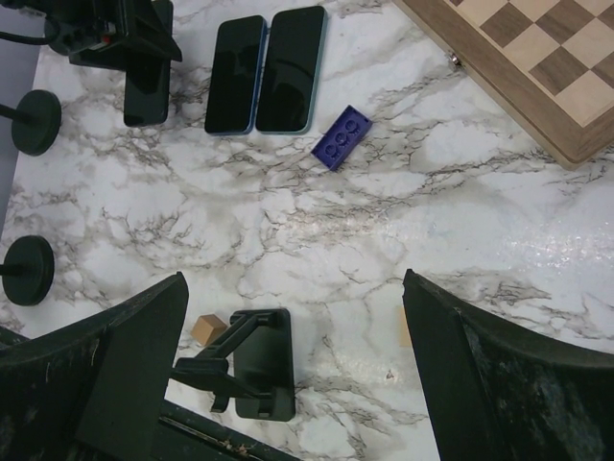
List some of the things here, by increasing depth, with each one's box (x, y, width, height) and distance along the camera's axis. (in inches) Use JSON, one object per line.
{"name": "wooden chessboard", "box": [394, 0, 220, 169], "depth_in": 12.0}
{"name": "purple plastic tray", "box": [312, 106, 60, 65], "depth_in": 15.3}
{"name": "black phone stand", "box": [172, 309, 123, 113], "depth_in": 16.0}
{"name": "small wooden block", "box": [191, 314, 36, 33], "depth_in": 16.3}
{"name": "black smartphone", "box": [256, 6, 71, 127], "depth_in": 16.8}
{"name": "black smartphone", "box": [204, 15, 63, 119], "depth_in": 18.1}
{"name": "black phone stand", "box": [0, 235, 55, 71], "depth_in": 22.8}
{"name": "black phone stand", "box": [0, 90, 61, 67], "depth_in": 24.1}

